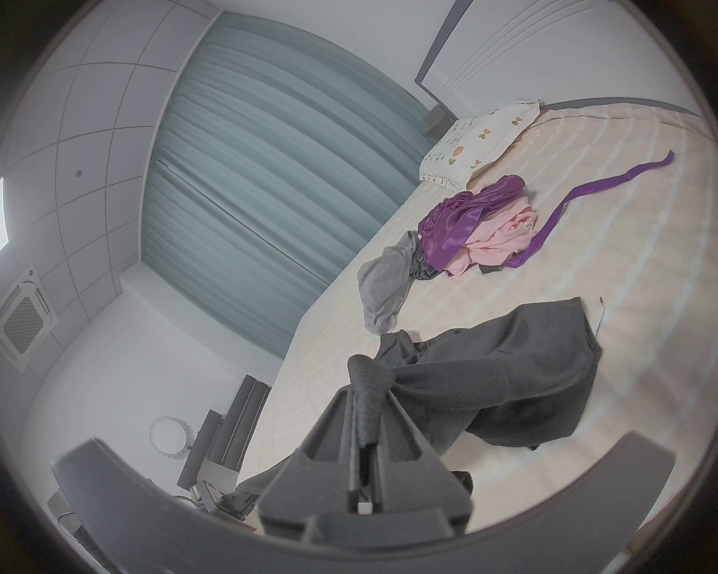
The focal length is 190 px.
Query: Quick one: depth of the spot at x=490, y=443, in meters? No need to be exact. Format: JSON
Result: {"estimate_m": 0.16}
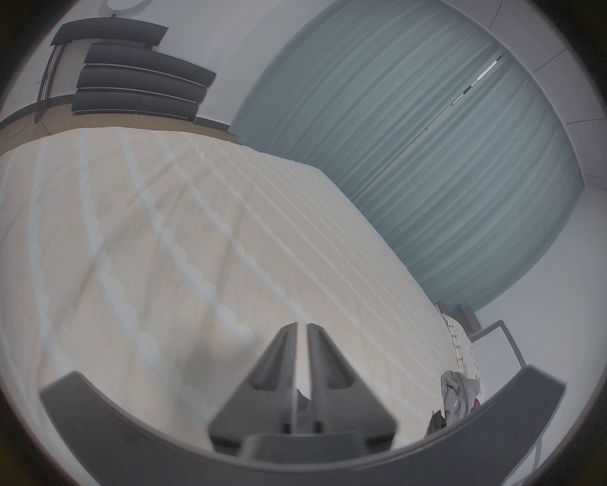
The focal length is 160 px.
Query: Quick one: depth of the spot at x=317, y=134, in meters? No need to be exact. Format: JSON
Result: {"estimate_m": 1.28}
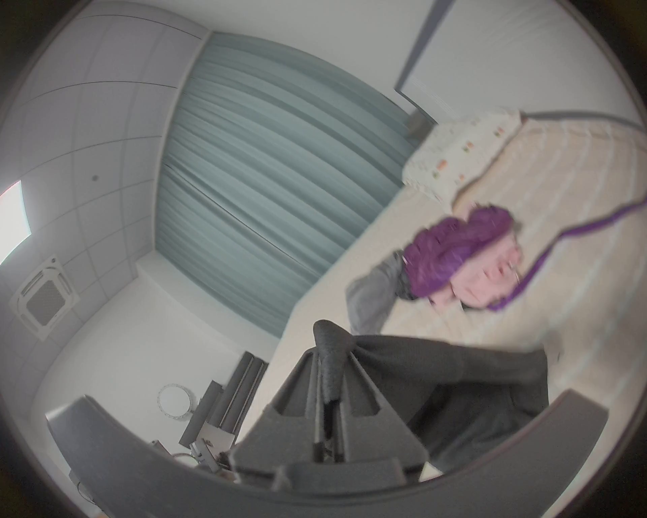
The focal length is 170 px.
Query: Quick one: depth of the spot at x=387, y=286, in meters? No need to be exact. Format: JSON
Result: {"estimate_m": 0.48}
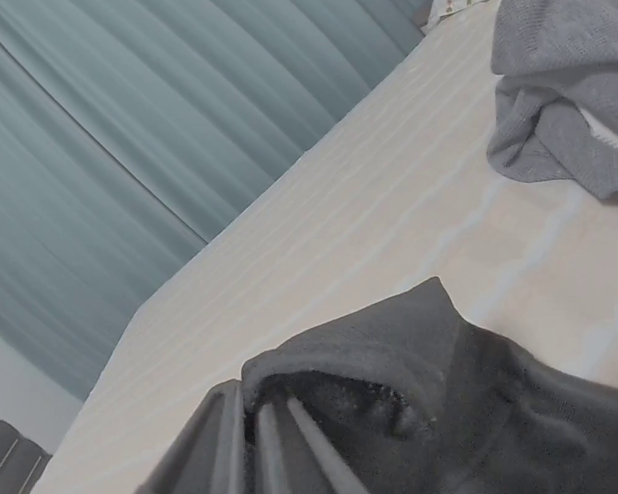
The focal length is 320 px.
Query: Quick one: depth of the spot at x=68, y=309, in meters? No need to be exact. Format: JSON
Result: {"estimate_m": 1.48}
